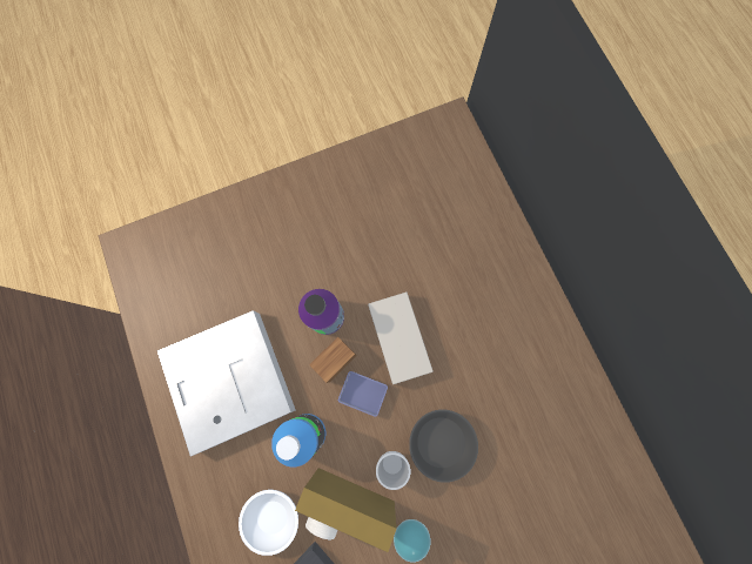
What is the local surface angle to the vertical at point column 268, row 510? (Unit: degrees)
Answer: 89
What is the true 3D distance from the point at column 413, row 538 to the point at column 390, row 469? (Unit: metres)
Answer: 0.105
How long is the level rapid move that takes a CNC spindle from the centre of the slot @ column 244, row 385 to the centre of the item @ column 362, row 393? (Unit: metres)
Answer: 0.195
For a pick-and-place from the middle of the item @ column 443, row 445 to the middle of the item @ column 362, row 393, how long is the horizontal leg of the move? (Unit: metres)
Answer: 0.153
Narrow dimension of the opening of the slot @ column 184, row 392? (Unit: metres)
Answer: 0.014
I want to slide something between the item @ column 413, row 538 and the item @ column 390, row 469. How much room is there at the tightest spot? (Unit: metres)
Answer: 0.057
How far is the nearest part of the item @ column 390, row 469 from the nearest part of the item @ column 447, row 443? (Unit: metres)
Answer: 0.009
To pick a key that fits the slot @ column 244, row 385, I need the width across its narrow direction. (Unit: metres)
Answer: 0.025
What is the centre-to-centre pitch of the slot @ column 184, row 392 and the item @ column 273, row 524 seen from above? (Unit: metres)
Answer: 0.246
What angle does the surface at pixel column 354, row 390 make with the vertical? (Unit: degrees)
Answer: 90
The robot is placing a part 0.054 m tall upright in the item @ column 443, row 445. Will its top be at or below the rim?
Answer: No.
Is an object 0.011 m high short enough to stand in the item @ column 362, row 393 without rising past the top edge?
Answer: Yes.
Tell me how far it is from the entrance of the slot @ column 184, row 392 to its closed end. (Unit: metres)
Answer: 0.006
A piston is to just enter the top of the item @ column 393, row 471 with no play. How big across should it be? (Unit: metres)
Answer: 0.047
